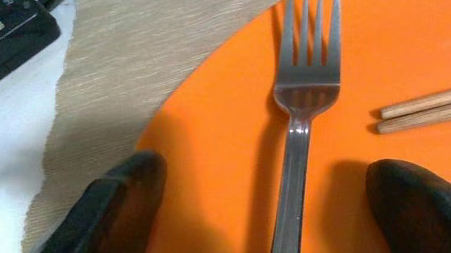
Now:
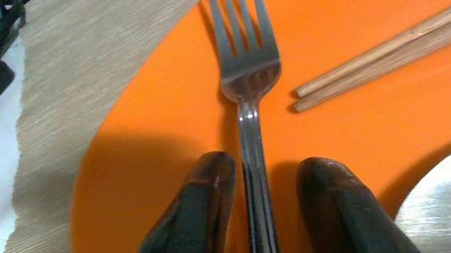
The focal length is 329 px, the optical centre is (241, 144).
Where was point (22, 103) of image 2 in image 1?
[65, 63]
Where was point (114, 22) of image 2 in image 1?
[176, 3]
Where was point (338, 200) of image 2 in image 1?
on the gripper
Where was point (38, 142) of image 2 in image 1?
[77, 106]
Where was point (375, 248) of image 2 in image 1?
on the gripper
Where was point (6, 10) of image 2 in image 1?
out of view
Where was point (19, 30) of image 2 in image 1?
out of view
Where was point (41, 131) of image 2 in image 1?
[82, 96]
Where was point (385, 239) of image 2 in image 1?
on the gripper
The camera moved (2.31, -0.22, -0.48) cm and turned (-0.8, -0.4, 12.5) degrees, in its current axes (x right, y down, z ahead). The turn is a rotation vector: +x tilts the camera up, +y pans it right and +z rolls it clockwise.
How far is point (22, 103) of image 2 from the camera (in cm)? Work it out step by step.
Match in image 1: (65, 63)
Lens distortion: small
With the camera's turn undone = (65, 63) rotated by (0.8, 0.4, -12.5) degrees = (54, 98)
Shift in x = 54 - 22 = 32 px
Pixels from centre = 54 - 241 = -187 px
Depth = (focal length * move right - pixels from centre * move ahead) / shift = (329 * 2.31 - (-187) * (-0.48)) / 32 = (759.99 - 89.76) / 32 = 670.23 / 32 = 20.9 cm
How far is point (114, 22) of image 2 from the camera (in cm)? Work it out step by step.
Match in image 1: (176, 3)
Lens distortion: small
With the camera's turn undone = (176, 3) rotated by (0.8, 0.4, -12.5) degrees = (148, 15)
Shift in x = 148 - 114 = 34 px
Pixels from centre = 148 - 241 = -93 px
Depth = (focal length * move right - pixels from centre * move ahead) / shift = (329 * 2.31 - (-93) * (-0.48)) / 34 = (759.99 - 44.64) / 34 = 715.35 / 34 = 21.0 cm
